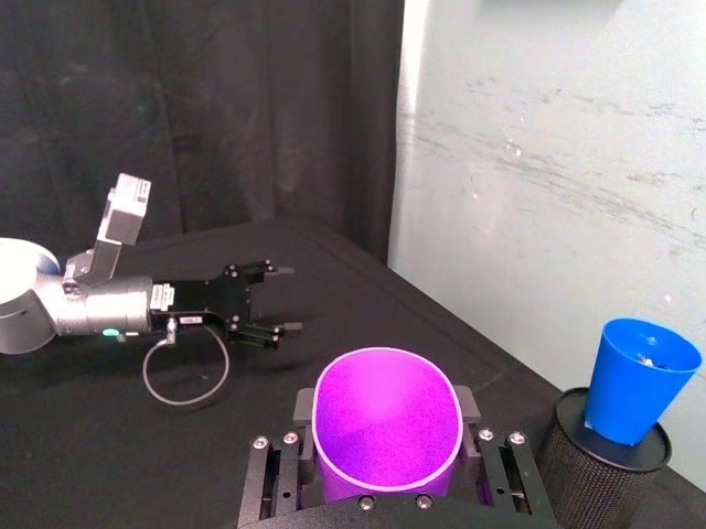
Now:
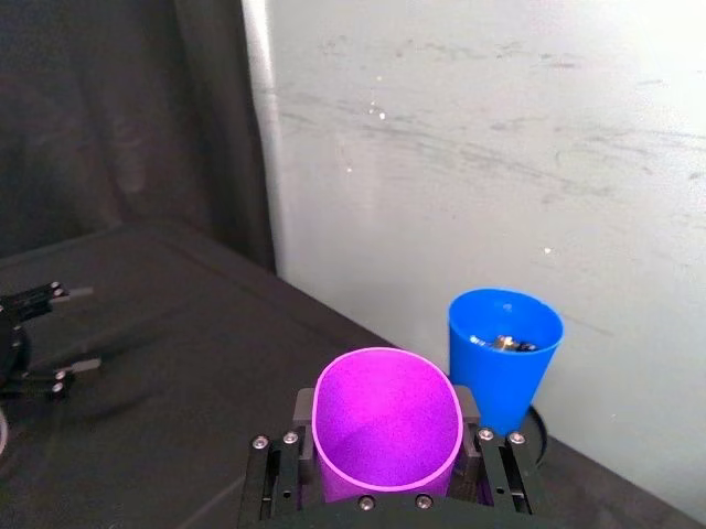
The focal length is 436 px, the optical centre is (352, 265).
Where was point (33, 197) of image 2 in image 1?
[217, 187]
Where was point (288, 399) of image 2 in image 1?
hidden
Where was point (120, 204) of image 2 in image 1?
[276, 200]
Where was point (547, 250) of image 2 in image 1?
[668, 298]
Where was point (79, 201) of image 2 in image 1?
[247, 194]
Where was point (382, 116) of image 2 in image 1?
[518, 152]
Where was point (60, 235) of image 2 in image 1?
[228, 220]
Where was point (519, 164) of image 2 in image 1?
[651, 214]
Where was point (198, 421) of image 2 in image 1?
hidden
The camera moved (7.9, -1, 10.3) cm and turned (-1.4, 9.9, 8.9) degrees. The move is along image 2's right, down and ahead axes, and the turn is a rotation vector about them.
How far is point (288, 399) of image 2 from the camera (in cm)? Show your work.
Same point in image 1: hidden, so can't triangulate
Depth by eye ≈ 42.4 cm
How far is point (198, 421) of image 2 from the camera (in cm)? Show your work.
Same point in image 1: hidden, so can't triangulate
Depth by eye ≈ 40.0 cm
